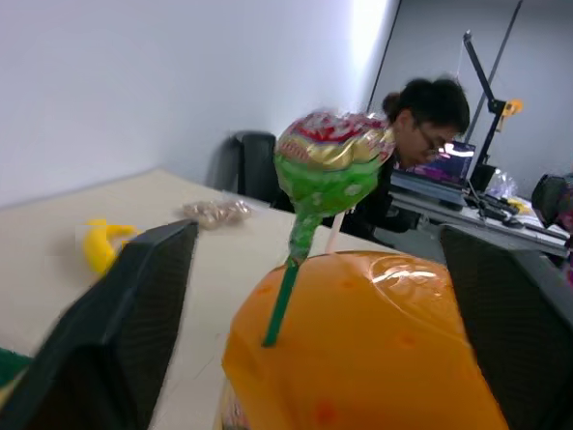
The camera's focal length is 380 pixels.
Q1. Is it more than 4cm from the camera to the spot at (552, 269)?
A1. yes

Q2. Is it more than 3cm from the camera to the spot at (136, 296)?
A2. yes

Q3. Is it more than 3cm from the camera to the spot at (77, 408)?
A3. yes

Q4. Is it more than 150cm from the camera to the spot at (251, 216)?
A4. no

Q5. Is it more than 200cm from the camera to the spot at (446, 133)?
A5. no

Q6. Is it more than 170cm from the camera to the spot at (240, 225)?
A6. no

